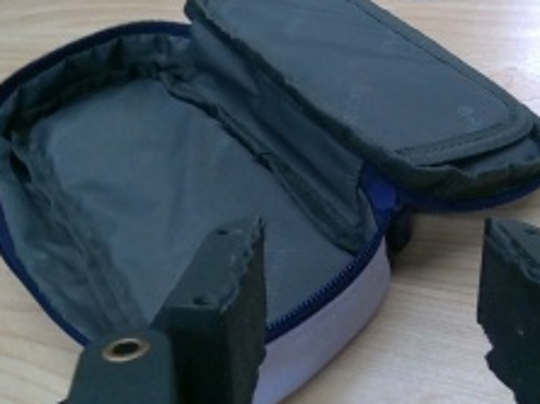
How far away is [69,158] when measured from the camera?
0.290 meters

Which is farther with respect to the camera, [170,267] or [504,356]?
[170,267]

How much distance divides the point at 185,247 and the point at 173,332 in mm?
166

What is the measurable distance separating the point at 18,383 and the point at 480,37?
0.920ft

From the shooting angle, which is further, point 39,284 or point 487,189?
point 39,284

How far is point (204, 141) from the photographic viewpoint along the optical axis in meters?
0.282

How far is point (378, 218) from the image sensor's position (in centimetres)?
18.4

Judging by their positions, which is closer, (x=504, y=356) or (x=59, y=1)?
(x=504, y=356)

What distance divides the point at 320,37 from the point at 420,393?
168 mm

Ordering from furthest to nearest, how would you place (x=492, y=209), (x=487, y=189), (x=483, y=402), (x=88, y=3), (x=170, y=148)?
(x=88, y=3) > (x=170, y=148) > (x=492, y=209) > (x=487, y=189) > (x=483, y=402)

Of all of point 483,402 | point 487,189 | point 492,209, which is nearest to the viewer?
point 483,402

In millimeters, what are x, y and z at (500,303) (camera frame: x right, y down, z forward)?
(39, 17, 86)

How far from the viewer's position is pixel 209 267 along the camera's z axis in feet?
0.278

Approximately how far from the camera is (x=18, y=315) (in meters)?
0.250

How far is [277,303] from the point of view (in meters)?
0.212

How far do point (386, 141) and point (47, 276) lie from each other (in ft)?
0.498

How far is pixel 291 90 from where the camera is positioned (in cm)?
22.8

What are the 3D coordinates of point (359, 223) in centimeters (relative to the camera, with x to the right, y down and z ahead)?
(3.7, 0.9, 21.5)

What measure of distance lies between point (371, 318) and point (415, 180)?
5.6 centimetres

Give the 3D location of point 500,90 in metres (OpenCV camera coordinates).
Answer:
(0.101, -0.049, 0.223)

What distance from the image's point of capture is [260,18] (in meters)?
0.273

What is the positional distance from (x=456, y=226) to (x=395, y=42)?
95mm

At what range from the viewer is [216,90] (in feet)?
0.969
